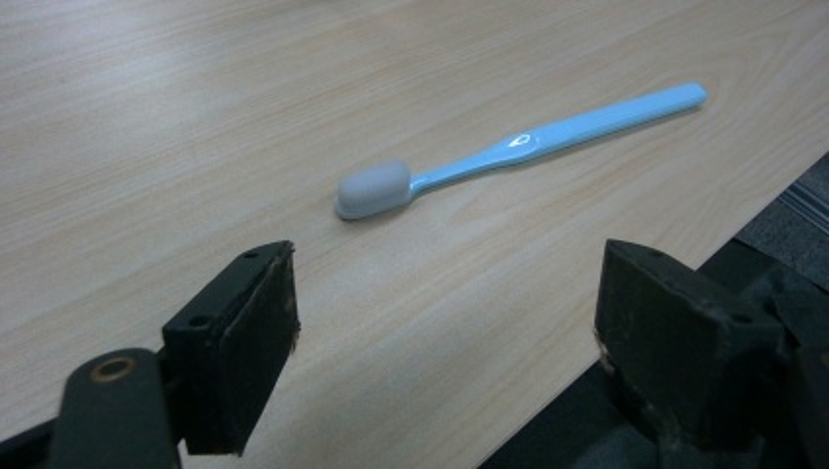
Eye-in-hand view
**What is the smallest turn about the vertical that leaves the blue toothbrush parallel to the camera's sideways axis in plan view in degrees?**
~25 deg

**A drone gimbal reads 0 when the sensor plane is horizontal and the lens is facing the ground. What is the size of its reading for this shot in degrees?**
~31 deg

